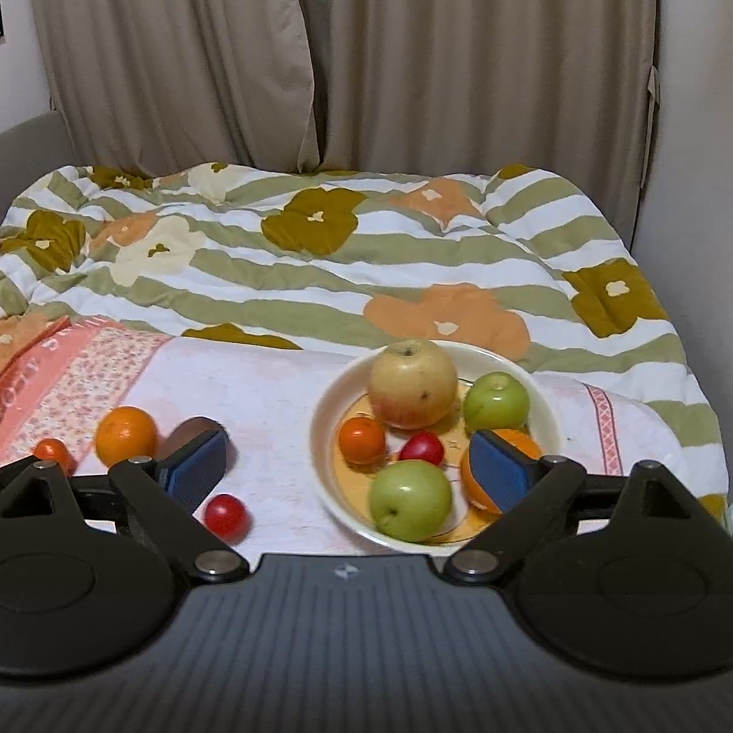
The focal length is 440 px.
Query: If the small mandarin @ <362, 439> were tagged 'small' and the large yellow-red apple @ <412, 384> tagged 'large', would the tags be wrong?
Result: No
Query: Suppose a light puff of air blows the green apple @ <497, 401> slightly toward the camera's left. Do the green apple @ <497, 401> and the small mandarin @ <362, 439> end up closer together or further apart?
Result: Closer together
